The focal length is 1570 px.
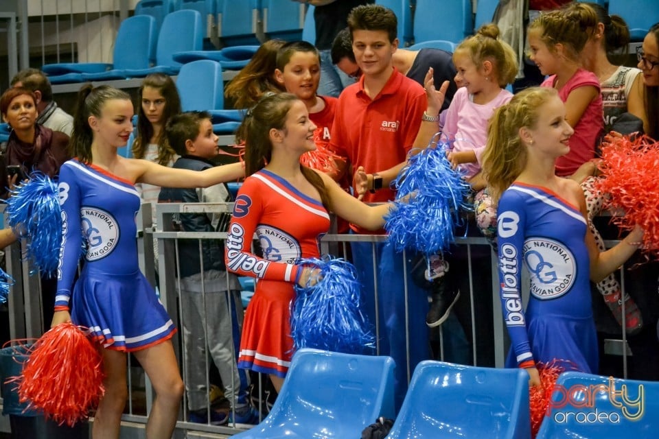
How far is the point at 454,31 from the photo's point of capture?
10394mm

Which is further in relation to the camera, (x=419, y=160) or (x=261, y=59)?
(x=261, y=59)

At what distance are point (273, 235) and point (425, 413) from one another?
43.7 inches

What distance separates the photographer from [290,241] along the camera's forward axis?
18.4 ft

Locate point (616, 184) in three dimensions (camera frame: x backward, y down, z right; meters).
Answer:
(-4.87, -0.11, 0.89)

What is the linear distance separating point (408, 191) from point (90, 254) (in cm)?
126

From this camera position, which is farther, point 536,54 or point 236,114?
point 236,114

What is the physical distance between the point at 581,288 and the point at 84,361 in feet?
6.26

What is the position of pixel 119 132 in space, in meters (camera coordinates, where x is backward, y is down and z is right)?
(-5.97, -0.33, -0.80)

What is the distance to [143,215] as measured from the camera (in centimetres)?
666

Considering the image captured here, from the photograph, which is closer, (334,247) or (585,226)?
(585,226)

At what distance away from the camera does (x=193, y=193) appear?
7.19 m

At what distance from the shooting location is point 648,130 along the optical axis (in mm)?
5695

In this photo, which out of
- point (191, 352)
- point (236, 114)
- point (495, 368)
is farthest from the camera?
point (236, 114)

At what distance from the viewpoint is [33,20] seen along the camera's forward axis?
15057 mm

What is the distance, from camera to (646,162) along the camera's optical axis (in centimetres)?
481

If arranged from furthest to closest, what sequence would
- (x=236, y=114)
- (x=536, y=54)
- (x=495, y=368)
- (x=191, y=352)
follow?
(x=236, y=114)
(x=191, y=352)
(x=536, y=54)
(x=495, y=368)

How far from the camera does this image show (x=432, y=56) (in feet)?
22.2

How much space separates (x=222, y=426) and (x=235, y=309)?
0.53 meters

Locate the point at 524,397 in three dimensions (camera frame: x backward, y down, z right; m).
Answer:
(-4.44, 0.51, 0.55)

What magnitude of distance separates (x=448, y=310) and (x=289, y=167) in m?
0.78

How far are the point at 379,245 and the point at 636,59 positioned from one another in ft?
9.54

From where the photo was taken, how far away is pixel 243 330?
5.75 meters
